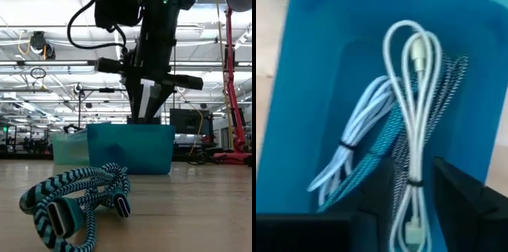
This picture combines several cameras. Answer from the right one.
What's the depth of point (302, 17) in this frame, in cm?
Approximately 13.7 centimeters.
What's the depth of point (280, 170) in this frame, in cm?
Approximately 14.8 centimeters.
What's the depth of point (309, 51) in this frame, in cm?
Approximately 15.1 centimeters.
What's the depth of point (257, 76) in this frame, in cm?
Approximately 20.0 centimeters.
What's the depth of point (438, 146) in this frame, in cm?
Approximately 18.1 centimeters.
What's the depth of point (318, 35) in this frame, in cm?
Approximately 15.8 centimeters.
